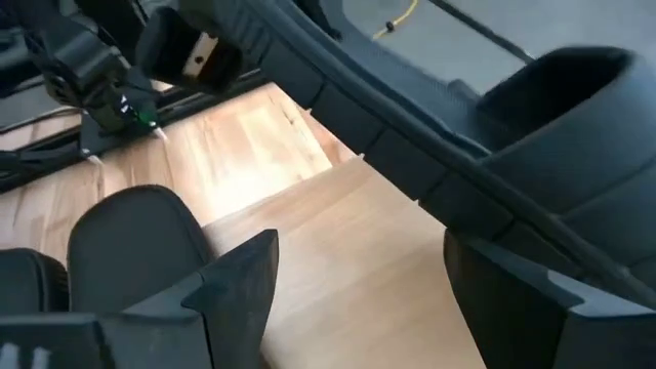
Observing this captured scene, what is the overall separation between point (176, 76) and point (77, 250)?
132 mm

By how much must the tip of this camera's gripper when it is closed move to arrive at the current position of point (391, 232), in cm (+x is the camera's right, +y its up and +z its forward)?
(2.8, -1.3, 11.8)

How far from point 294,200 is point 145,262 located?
0.348 feet

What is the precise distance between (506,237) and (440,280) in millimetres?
112

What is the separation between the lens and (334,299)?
0.671 ft

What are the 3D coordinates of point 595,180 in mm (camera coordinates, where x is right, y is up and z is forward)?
(72, 1, 91)

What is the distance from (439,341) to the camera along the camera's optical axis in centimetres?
18.4

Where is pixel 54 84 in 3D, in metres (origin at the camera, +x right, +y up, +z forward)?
(-0.380, 0.137, 0.448)

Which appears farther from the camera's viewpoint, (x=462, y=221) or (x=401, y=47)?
(x=401, y=47)

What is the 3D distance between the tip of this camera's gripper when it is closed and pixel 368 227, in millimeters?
123

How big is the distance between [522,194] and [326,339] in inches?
5.57

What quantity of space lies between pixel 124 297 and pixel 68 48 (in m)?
0.398

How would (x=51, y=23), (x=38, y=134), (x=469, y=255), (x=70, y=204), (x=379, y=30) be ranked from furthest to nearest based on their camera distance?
(x=379, y=30), (x=38, y=134), (x=70, y=204), (x=51, y=23), (x=469, y=255)

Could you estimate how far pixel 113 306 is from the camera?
189 millimetres

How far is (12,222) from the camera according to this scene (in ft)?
1.566

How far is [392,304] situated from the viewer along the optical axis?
0.199 m

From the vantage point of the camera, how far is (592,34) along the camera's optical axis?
1901 mm

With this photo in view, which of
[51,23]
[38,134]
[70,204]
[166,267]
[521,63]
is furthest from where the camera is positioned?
[521,63]

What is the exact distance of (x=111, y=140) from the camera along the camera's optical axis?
0.529m

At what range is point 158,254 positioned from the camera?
0.206 m

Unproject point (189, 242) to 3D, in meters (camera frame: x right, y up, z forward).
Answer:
(-0.091, -0.036, 0.209)

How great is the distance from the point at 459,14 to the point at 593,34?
2.522 feet

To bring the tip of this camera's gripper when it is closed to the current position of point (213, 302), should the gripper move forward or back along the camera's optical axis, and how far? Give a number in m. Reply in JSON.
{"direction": "back", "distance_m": 0.048}

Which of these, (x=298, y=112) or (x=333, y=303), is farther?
(x=298, y=112)

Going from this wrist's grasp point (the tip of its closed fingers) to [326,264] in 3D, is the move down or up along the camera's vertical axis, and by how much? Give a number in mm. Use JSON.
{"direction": "down", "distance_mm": 34}

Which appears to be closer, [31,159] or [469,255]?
[469,255]

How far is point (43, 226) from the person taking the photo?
46.5 cm
